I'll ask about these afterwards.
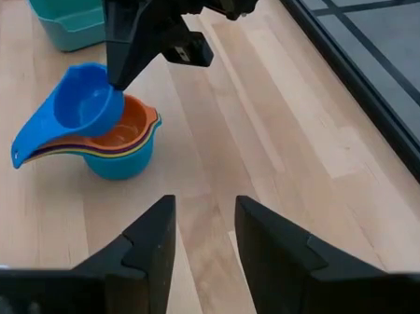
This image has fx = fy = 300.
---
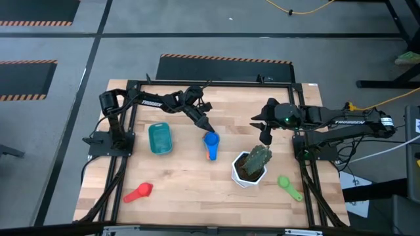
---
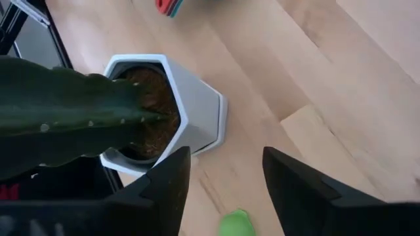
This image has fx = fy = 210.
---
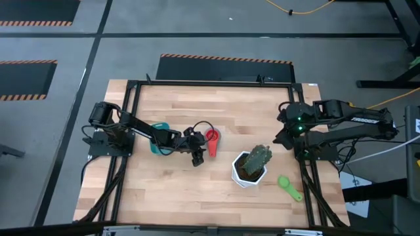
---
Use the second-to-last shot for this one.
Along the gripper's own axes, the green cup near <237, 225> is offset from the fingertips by 1.2 in right, 7.7 in down and 5.2 in forward.
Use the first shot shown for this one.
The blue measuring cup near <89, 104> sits 8.6 in from the gripper's fingertips.
